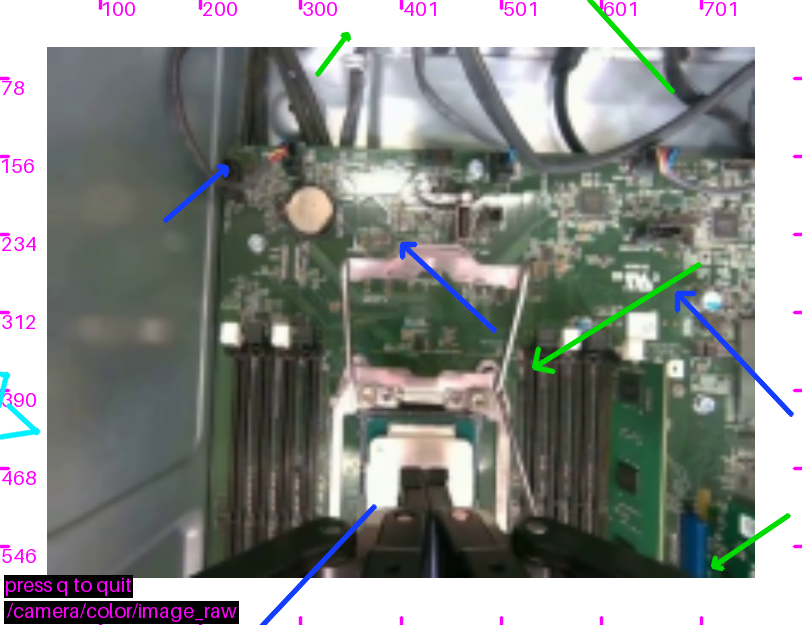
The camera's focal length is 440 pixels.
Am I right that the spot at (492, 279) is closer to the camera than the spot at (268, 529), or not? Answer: yes
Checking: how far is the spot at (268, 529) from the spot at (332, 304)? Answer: approximately 3.9 inches
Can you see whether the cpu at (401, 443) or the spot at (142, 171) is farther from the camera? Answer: the cpu at (401, 443)
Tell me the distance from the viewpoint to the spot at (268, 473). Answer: approximately 7.3 inches
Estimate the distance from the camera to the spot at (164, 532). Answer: approximately 6.3 inches
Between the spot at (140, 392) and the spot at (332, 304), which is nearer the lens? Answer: the spot at (140, 392)
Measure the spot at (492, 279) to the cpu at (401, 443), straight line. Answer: approximately 3.0 inches
